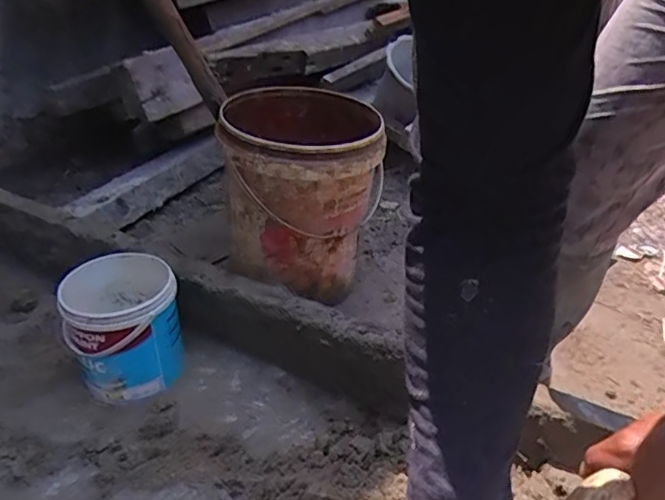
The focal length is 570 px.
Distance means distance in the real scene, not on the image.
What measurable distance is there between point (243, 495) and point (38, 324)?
1.959 feet

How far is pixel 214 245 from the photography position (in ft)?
4.32

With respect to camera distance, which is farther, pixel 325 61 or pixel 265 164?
pixel 325 61

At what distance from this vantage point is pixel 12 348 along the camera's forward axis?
41.35 inches

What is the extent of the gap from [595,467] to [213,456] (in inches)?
21.65

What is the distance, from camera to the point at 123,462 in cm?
84.6

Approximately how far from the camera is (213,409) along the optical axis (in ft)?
3.08

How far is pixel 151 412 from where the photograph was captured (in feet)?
3.07

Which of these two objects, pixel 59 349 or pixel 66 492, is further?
pixel 59 349

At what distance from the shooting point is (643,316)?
1234 mm

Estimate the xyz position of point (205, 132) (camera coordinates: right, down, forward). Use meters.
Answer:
(-0.364, -0.336, 1.650)

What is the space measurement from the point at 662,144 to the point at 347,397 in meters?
0.59

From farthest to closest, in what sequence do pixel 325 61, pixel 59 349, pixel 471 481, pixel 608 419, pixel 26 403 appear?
1. pixel 325 61
2. pixel 59 349
3. pixel 26 403
4. pixel 608 419
5. pixel 471 481

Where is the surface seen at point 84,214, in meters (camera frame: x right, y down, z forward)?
(-0.554, -0.078, 1.283)

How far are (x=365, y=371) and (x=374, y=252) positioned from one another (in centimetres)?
49.9

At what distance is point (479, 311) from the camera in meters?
0.36

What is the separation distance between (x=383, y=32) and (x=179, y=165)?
0.88 m

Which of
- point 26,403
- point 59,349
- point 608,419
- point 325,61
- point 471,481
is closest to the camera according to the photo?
point 471,481

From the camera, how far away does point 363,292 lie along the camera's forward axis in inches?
50.01

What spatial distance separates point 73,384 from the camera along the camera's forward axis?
0.98 metres

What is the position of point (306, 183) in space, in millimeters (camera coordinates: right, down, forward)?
(-45, -115, 989)

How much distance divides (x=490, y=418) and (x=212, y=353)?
2.452 feet
